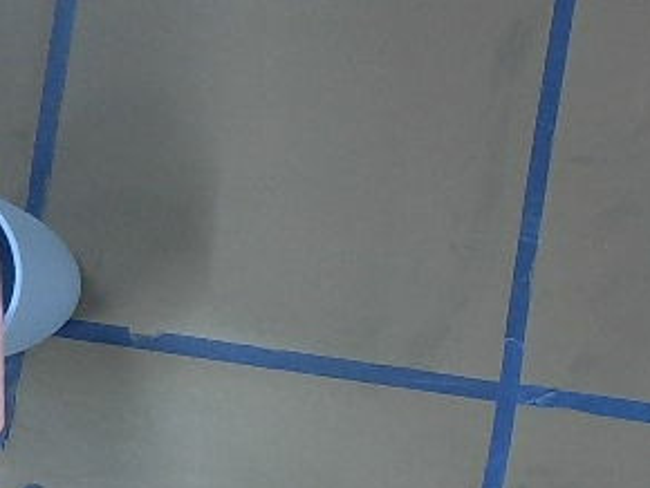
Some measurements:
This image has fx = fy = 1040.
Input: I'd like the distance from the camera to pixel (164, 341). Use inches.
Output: approximately 20.9 in
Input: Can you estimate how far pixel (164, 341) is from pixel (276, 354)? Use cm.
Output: approximately 5.6 cm
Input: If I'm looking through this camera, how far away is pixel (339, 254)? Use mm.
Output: approximately 521 mm
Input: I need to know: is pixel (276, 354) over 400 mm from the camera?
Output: yes
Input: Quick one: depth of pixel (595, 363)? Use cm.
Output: approximately 49.9 cm
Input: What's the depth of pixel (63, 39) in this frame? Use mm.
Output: approximately 548 mm
